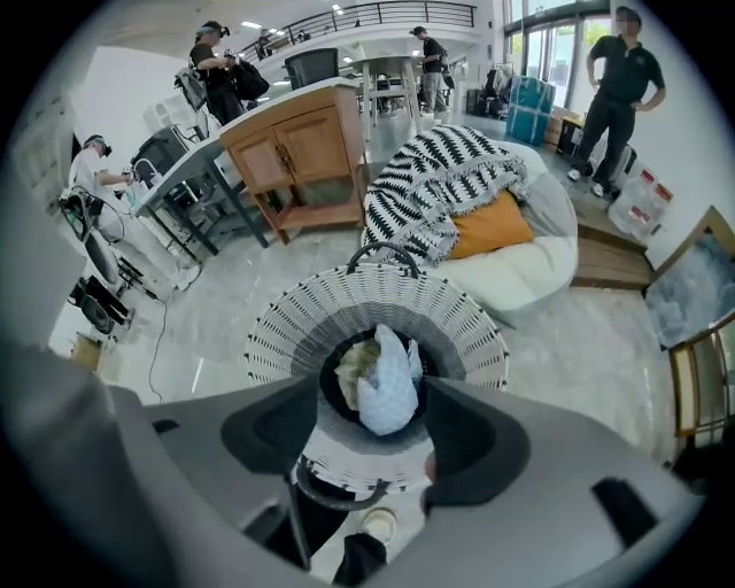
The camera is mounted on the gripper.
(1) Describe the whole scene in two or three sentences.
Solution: A woven basket with cloth items inside sits on a shiny grey floor in front of the gripper. Behind it are a pale soft seat with a patterned blanket and an orange cushion, and a wooden cabinet next to a desk. Several people stand around the room, and a curved balcony with a railing runs along the back.
(2) Does the black-and-white striped blanket near [442, 185] fall at a range of less than 16 inches from the camera? Write 1 for yes and 0 for no.
Solution: 0
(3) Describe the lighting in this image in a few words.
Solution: Bright, with daylight from the windows and ceiling lights.
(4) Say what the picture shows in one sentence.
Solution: A fisheye view from a gripper looks down into a woven basket holding some cloth, in a large bright room with furniture and several people.
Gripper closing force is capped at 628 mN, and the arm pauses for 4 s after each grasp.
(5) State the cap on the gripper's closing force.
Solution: 628 mN
(6) Estimate the camera's range to the wooden cabinet near [293, 151]. Use inches.
Solution: 23.1
